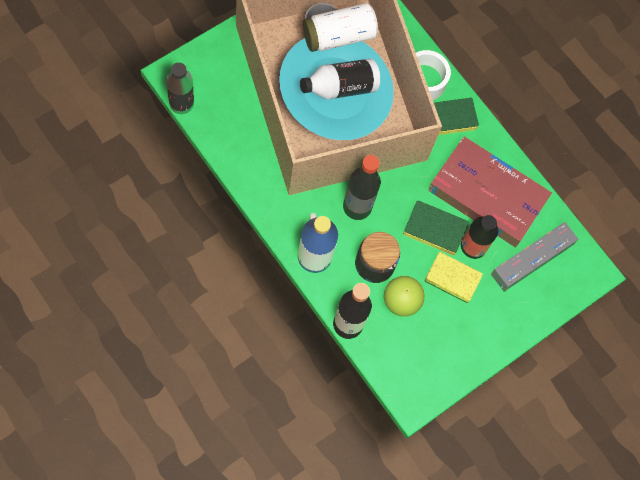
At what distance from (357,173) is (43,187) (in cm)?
121.9

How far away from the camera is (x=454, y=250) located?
2.307m

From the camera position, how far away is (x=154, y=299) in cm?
302.1

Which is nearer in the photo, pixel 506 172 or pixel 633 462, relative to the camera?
pixel 506 172

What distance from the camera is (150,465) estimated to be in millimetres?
2883

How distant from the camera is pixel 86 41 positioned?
10.648ft

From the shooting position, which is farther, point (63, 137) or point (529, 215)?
point (63, 137)

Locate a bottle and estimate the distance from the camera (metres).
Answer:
(353,312), 2.107 metres

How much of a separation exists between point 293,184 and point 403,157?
23.2 cm

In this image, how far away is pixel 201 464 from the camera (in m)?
2.894

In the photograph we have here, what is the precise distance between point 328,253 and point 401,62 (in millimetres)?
454

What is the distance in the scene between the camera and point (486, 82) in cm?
330.2

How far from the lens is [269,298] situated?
304.6 centimetres

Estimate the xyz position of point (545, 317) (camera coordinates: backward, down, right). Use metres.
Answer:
(-2.303, 0.154, 0.449)

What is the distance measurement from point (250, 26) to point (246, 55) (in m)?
0.152

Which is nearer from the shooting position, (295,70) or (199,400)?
(295,70)

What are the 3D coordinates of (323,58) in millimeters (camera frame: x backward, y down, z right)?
(-2370, -372, 7)

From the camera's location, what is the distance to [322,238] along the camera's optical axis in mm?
2145
